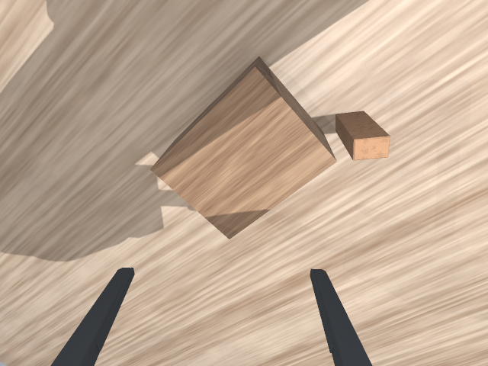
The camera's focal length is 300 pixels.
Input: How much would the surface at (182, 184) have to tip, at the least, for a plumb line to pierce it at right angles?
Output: 0°
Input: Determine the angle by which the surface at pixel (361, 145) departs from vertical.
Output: 90°
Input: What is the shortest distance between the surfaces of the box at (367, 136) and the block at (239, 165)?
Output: 1.0 cm
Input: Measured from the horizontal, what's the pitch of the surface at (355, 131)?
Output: 90°
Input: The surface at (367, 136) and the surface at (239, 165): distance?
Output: 8.2 cm
